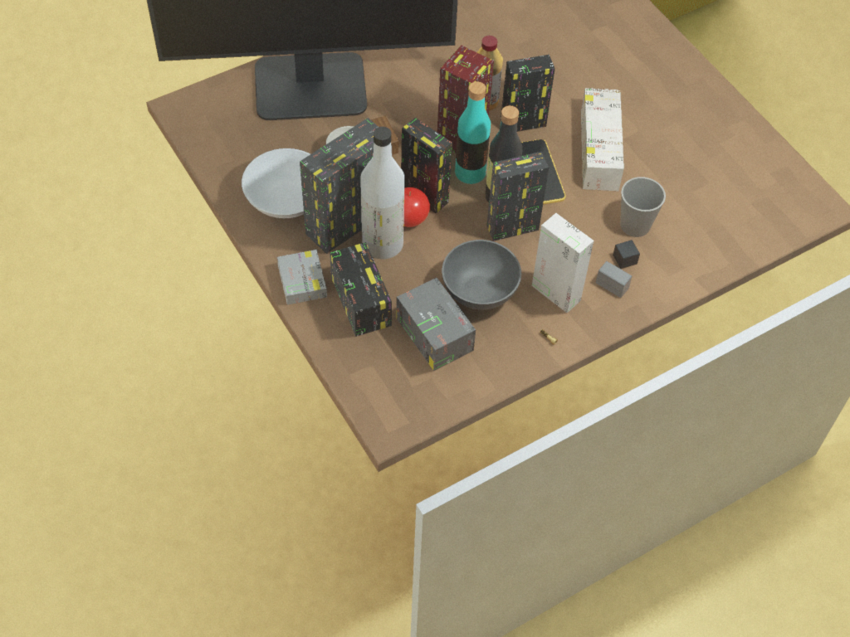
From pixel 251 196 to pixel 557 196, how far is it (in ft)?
1.892

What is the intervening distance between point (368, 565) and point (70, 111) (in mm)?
1555

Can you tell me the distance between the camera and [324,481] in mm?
2933

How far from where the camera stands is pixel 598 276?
2351mm

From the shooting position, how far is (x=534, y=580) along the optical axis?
2563mm

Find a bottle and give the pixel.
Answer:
[473, 138]

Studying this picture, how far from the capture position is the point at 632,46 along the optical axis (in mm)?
2713

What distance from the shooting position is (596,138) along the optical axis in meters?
2.479

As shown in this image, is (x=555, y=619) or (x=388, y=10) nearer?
(x=388, y=10)

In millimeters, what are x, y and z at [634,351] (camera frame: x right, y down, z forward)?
(507, 79, 3148)

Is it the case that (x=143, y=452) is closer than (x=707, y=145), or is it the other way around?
(x=707, y=145)

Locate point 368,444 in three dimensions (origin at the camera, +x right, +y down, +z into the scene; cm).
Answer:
(-9.5, 21.2, 217.5)

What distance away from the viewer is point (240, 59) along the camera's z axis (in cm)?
366.0

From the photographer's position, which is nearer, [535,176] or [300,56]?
[535,176]

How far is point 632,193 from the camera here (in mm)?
2419

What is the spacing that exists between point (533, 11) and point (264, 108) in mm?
626

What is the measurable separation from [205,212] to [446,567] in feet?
4.769

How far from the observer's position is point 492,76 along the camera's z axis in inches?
99.35
